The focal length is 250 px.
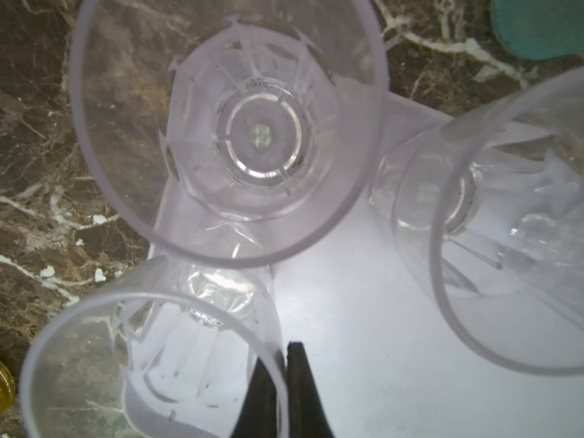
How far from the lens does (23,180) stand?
161 millimetres

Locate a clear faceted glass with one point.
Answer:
[142, 361]

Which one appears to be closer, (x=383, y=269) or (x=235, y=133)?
(x=235, y=133)

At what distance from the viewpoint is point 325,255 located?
0.550 ft

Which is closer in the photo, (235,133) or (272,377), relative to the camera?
(272,377)

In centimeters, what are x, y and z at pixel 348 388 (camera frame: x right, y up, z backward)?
(4.2, -11.9, -19.0)

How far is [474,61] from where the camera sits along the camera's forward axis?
146 mm

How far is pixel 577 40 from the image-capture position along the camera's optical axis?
13.4 centimetres

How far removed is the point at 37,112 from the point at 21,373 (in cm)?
19.3

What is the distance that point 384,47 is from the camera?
0.143 meters

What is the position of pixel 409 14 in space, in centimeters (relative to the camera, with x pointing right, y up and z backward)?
(6.6, 10.8, -14.1)

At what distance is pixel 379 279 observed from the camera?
0.171 m

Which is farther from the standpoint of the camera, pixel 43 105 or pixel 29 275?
pixel 29 275

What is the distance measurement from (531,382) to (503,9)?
0.751 ft

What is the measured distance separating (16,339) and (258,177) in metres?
0.227

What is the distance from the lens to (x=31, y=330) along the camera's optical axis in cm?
18.5

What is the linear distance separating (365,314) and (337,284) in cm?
2.9

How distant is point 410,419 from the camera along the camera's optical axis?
0.641 ft
